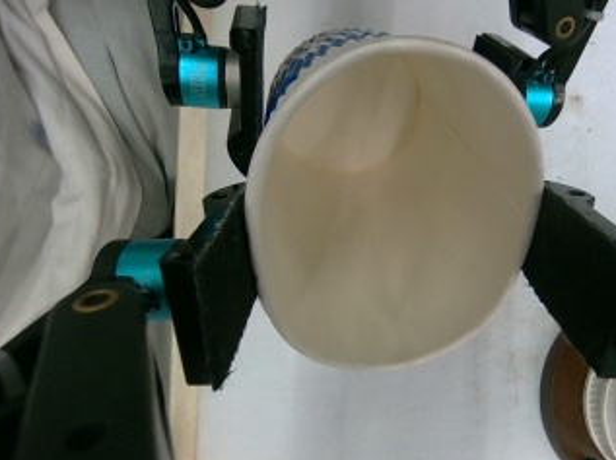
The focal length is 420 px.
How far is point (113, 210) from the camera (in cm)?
26.8
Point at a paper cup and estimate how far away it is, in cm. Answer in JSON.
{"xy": [395, 175], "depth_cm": 15.0}
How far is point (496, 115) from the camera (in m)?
0.095
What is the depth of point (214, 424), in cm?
20.5
